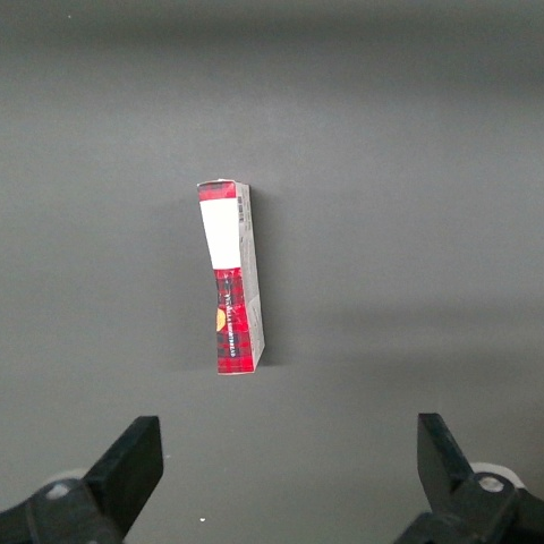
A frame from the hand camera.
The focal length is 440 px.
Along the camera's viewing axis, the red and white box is 435 mm out.
